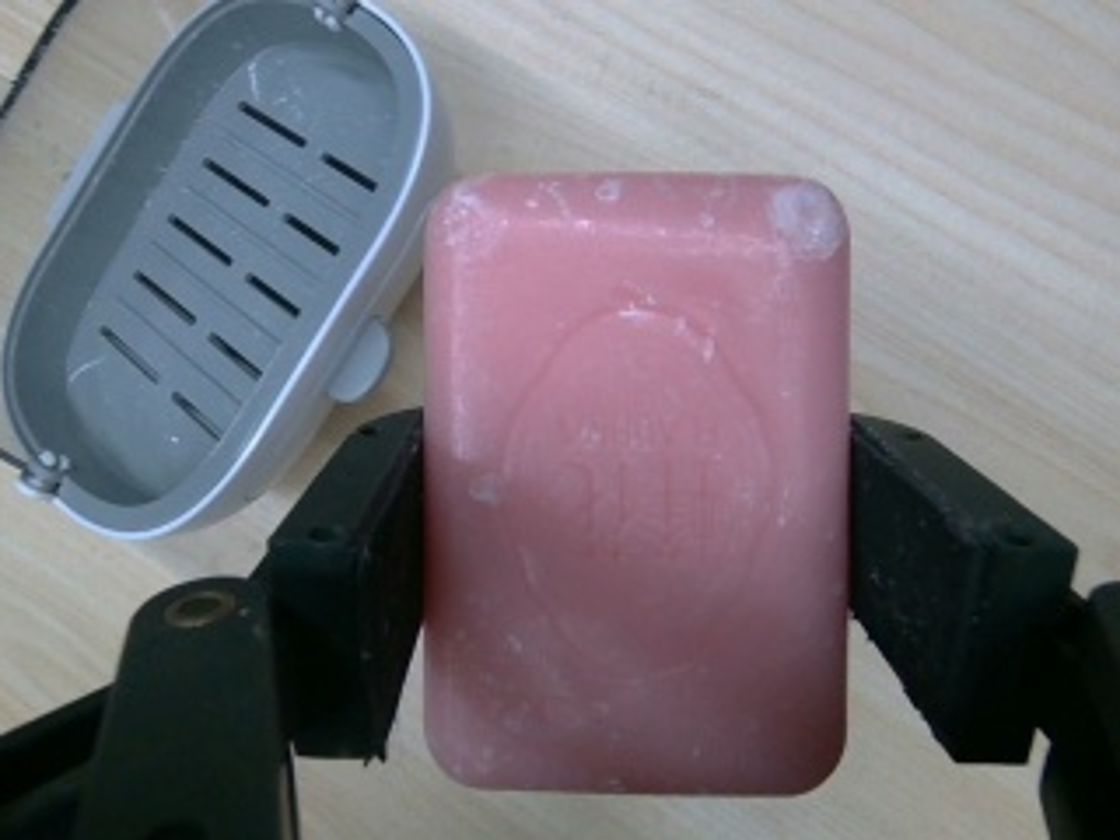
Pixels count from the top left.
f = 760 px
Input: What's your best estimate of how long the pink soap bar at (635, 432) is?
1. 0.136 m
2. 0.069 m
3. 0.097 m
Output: 2
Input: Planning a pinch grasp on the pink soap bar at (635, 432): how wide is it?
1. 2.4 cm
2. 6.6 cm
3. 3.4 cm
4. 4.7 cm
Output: 4
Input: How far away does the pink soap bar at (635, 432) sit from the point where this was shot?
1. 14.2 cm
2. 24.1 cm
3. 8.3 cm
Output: 3
